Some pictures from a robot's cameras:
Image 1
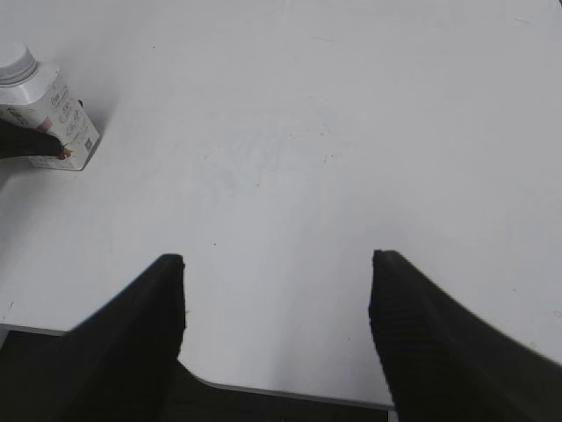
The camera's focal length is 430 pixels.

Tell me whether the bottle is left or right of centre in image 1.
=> left
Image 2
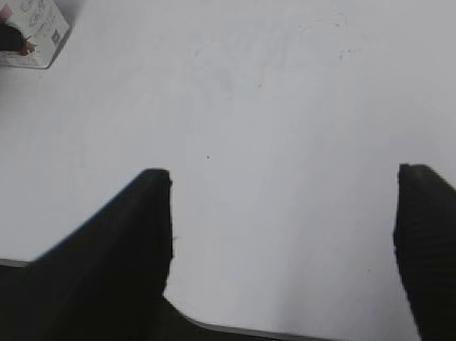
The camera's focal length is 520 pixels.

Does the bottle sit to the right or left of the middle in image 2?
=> left
